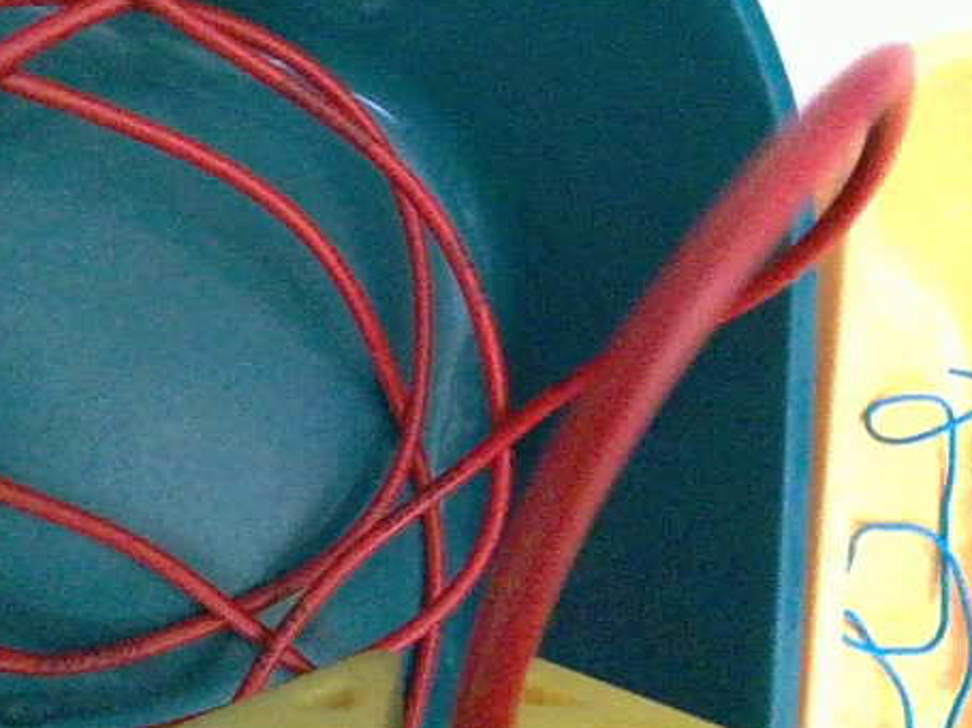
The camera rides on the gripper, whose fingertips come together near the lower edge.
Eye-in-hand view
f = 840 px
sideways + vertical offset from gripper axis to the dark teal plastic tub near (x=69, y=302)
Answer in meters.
left 0.054 m; up 0.029 m
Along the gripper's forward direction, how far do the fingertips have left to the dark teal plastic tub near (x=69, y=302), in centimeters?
approximately 4.7 cm
